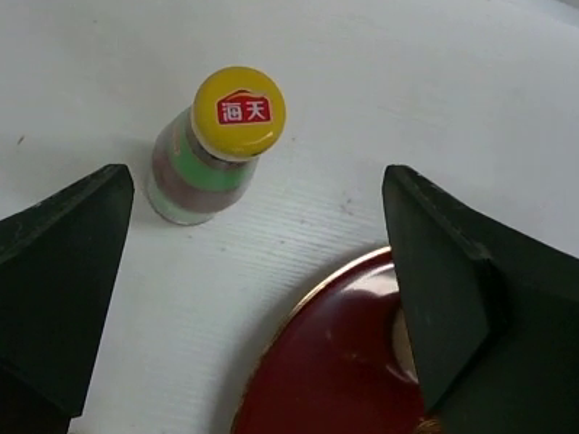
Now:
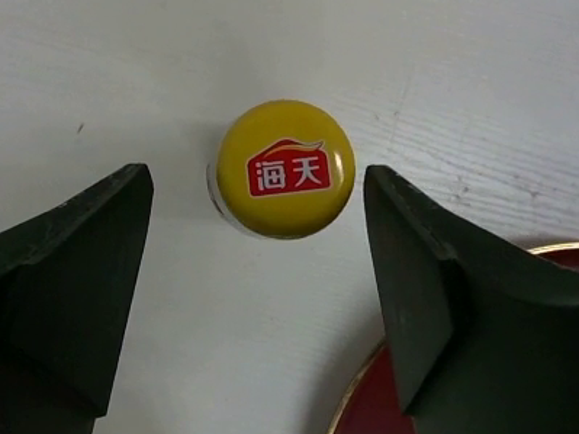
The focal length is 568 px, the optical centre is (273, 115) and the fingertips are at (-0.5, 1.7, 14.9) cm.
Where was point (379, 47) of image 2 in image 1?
[281, 85]
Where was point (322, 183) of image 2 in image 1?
[265, 119]
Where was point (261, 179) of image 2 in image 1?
[225, 114]
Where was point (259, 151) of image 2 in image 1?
[224, 96]
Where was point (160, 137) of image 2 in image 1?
[95, 148]
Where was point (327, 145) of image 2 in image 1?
[268, 96]
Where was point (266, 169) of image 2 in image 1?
[228, 107]
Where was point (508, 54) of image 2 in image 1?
[379, 97]
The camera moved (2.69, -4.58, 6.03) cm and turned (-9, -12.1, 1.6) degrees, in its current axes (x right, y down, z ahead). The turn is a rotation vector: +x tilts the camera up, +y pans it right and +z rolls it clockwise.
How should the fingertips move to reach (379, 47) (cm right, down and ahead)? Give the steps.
Match in image 1: (281, 85)
Lens distortion: small
Without the rotation = (281, 85) rotated by (9, 12.1, -1.6) degrees = (403, -10)
Shift in y = -10 - 47 = -57 px
Pixels from centre = -10 - 115 = -125 px
Depth = (focal length · move down - pixels from centre · move ahead) / shift = (568 · (-4.58) - (-125) · 6.03) / (-57) = (-2601.44 - (-753.75)) / (-57) = -1847.69 / (-57) = 32.4 cm
Right of the camera = (x - centre x) · depth / focal length = (379 - 273) · 32.4 / 568 = 6.0 cm
Down from the camera = (y - centre y) · depth / focal length = (47 - 115) · 32.4 / 568 = -3.9 cm
Offset = (right, down, depth) - fingertips = (6.0, -3.9, 32.4) - (-0.5, 1.7, 14.9) = (6.5, -5.6, 17.5) cm
If I closed now, would that point be between the fingertips? no
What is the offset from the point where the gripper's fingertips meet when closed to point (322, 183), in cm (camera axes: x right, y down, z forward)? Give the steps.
Match in image 1: (265, 119)
Lens distortion: small
Without the rotation = (265, 119) rotated by (9, 12.1, -1.6) degrees = (386, 27)
Shift in y = 27 - 183 = -156 px
Pixels from centre = 27 - 115 = -88 px
Depth = (focal length · move down - pixels from centre · move ahead) / shift = (568 · (-4.58) - (-88) · 6.03) / (-156) = (-2601.44 - (-530.64)) / (-156) = -2070.8 / (-156) = 13.3 cm
Right of the camera = (x - centre x) · depth / focal length = (322 - 273) · 13.3 / 568 = 1.1 cm
Down from the camera = (y - centre y) · depth / focal length = (183 - 115) · 13.3 / 568 = 1.6 cm
Offset = (right, down, depth) - fingertips = (1.1, 1.6, 13.3) - (-0.5, 1.7, 14.9) = (1.6, -0.1, -1.6) cm
If I closed now, would that point be between the fingertips? maybe
